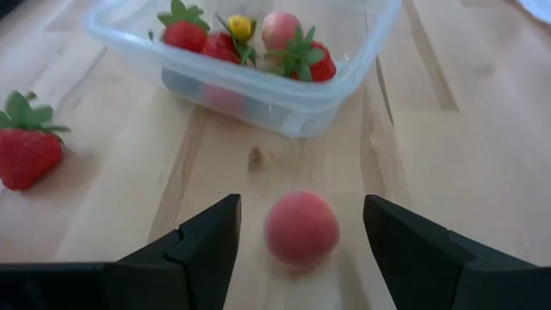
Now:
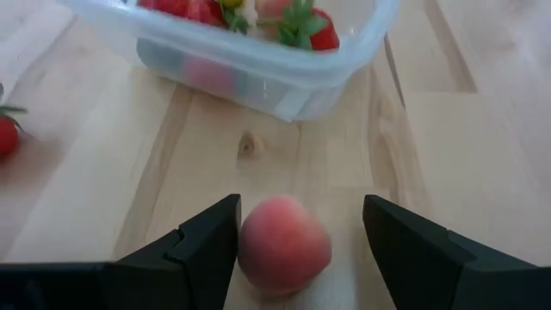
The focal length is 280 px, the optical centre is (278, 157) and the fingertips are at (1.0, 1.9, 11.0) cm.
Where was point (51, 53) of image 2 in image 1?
[86, 80]
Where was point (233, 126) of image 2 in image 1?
[244, 142]
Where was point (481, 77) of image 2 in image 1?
[462, 97]
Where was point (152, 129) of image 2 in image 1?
[175, 143]
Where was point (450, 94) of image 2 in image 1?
[435, 112]
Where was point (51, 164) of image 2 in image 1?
[90, 174]
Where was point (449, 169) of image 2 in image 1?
[432, 177]
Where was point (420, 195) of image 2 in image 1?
[406, 200]
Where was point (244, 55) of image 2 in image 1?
[251, 85]
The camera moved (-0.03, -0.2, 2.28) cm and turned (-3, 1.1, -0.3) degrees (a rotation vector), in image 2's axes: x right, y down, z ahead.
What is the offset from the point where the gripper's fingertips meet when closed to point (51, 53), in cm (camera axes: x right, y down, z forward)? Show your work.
In image 1: (86, 80)
Lens distortion: small
With the camera's turn undone = (86, 80) rotated by (3, -1.1, 0.3) degrees = (75, 62)
Disparity in x = 75 − 51 = 24 px
Pixels from centre = 75 − 278 = -203 px
Depth = (focal length × move right − pixels from centre × move ahead) ÷ disparity = (280 × (-0.03) − (-203) × 2.28) ÷ 24 = (-8.4 − (-462.84)) ÷ 24 = 454.44 ÷ 24 = 18.9 cm
Right of the camera ≈ -15.5 cm
Down from the camera ≈ -7.2 cm
Offset = (right, down, depth) − fingertips = (-15.5, -7.2, 18.9) − (1.0, 1.9, 11.0) = (-16.5, -9.1, 7.9) cm
Between the fingers? no
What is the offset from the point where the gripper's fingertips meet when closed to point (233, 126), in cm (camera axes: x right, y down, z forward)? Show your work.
In image 1: (244, 142)
Lens distortion: small
With the camera's turn undone = (244, 142) rotated by (3, -1.1, 0.3) degrees = (238, 127)
Disparity in x = 238 − 233 = 5 px, too small to triangulate
Depth ≈ 15.3 cm
Right of the camera = (x − centre x) × depth ÷ focal length = (233 − 278) × 15.3 ÷ 280 = -2.5 cm
Down from the camera = (y − centre y) × depth ÷ focal length = (126 − 157) × 15.3 ÷ 280 = -1.7 cm
Offset = (right, down, depth) − fingertips = (-2.5, -1.7, 15.3) − (1.0, 1.9, 11.0) = (-3.5, -3.6, 4.3) cm
Between the fingers? no
